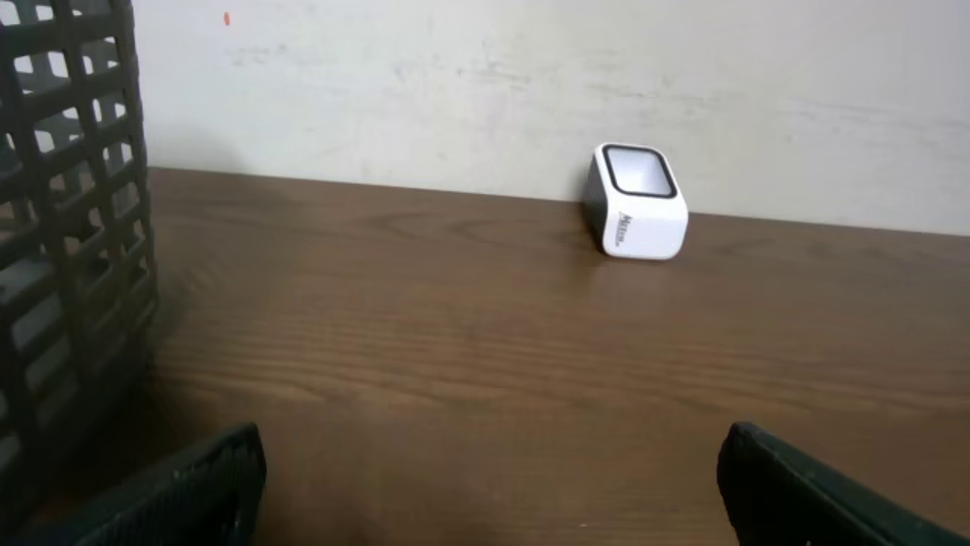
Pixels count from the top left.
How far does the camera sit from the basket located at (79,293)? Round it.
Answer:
Approx. 22 cm
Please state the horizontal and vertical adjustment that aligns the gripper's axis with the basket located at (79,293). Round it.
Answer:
19 cm left; 4 cm down
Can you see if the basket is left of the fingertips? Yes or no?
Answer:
Yes
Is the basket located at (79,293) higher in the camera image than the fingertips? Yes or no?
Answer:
Yes
